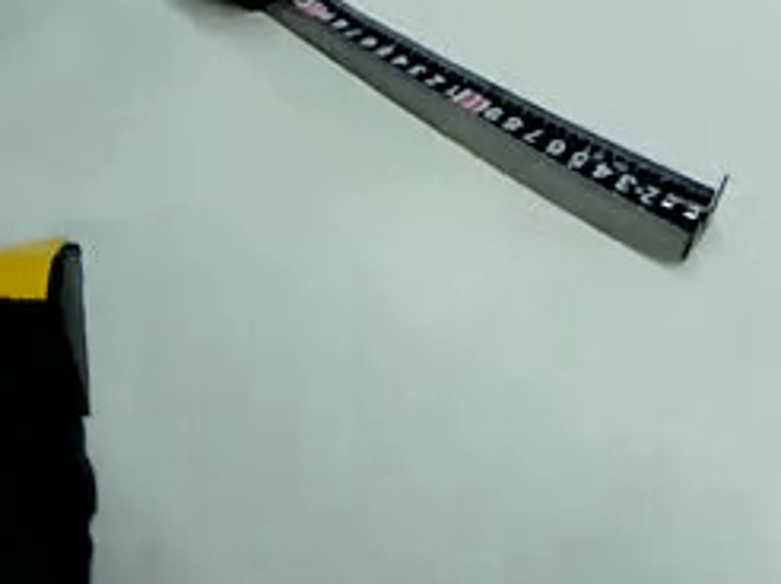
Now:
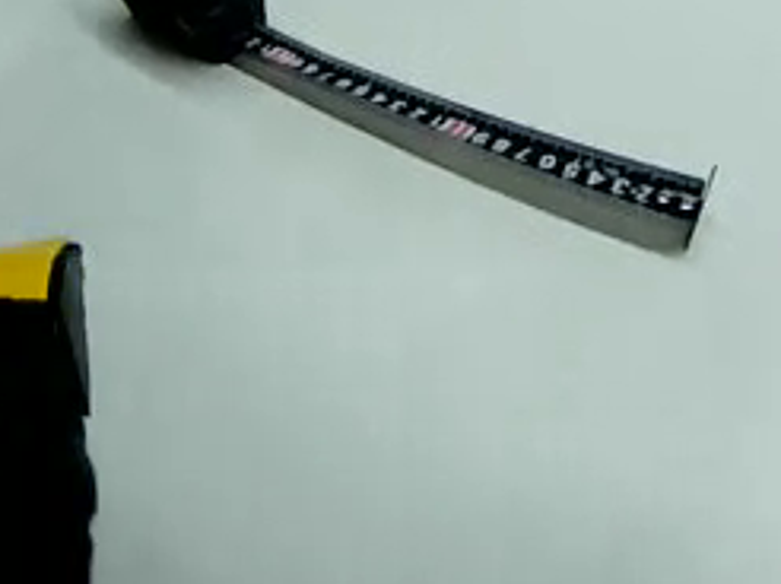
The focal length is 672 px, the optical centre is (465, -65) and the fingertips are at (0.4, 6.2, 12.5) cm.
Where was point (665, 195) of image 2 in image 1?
[670, 199]
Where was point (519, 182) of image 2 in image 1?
[526, 166]
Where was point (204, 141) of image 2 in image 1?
[230, 90]
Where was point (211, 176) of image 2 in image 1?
[232, 127]
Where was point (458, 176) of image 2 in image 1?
[468, 151]
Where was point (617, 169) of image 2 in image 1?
[627, 165]
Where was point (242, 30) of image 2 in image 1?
out of view
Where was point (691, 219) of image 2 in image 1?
[692, 230]
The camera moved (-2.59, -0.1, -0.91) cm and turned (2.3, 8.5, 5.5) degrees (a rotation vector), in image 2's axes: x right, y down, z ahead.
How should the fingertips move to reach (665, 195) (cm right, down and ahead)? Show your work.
In image 1: (670, 199)
Lens distortion: large, but it mostly cancels out here
Without the rotation = (670, 199) rotated by (-2.3, -8.5, -5.5) degrees = (592, 205)
Shift in x = 592 - 665 = -73 px
Pixels from centre = 592 - 465 = 127 px
Depth = (focal length × move right - pixels from centre × move ahead) / shift = (672 × (-2.59) - 127 × (-0.91)) / (-73) = (-1740.48 - (-115.57)) / (-73) = -1624.91 / (-73) = 22.3 cm
Right of the camera ≈ 7.2 cm
Down from the camera ≈ 9.4 cm
From the fingertips = (right, down, depth) - fingertips = (7.2, 9.4, 22.3) - (0.4, 6.2, 12.5) = (6.8, 3.2, 9.8) cm
Between the fingers? no
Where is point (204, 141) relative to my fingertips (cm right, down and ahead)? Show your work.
In image 1: (230, 90)
Lens distortion: too large to triangulate
Depth by eye ≈ 27.0 cm
Right of the camera ≈ -11.5 cm
Down from the camera ≈ 9.1 cm
From the fingertips = (right, down, depth) - fingertips = (-11.5, 9.1, 27.0) - (0.4, 6.2, 12.5) = (-11.9, 2.9, 14.5) cm
Between the fingers? no
